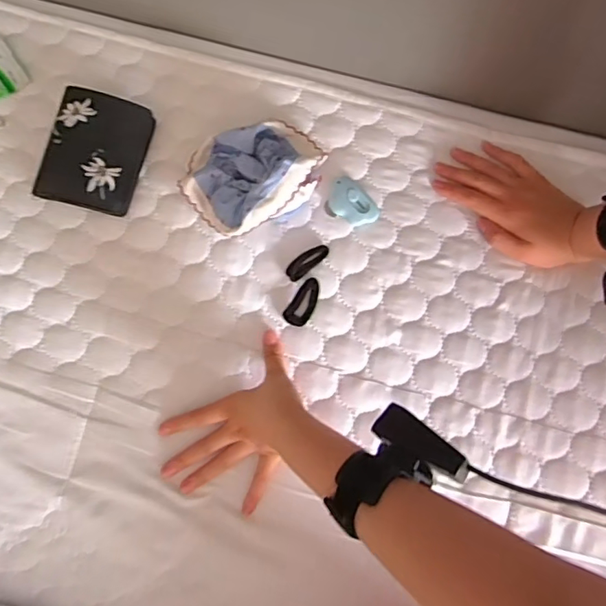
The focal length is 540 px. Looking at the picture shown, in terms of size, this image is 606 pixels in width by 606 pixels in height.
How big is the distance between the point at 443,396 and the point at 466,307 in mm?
89

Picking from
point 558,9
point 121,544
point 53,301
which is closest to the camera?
point 558,9

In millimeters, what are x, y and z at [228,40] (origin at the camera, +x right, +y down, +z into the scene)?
(-80, -281, 578)

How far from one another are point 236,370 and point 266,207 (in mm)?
155

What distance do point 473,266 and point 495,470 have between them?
0.192 metres

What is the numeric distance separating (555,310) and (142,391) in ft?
1.314

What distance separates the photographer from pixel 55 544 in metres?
0.478

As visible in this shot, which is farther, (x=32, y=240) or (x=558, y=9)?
(x=32, y=240)

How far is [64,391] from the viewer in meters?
0.505

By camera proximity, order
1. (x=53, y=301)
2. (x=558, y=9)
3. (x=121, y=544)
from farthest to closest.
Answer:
1. (x=53, y=301)
2. (x=121, y=544)
3. (x=558, y=9)

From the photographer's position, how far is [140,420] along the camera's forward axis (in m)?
0.501

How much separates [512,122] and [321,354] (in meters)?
0.311

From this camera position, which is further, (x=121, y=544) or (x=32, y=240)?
(x=32, y=240)

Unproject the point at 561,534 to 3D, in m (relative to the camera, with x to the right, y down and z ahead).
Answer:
(0.231, 0.207, 0.481)

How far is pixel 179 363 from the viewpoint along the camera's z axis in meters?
0.510

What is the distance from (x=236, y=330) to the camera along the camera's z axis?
518 millimetres

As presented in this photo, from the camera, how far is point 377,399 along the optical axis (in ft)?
1.653

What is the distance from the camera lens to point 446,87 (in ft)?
1.828

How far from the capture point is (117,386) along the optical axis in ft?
1.666

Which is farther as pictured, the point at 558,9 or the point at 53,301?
the point at 53,301

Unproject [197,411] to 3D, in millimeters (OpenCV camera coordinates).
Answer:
(-97, 100, 497)

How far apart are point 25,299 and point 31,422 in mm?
118

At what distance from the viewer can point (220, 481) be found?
489mm
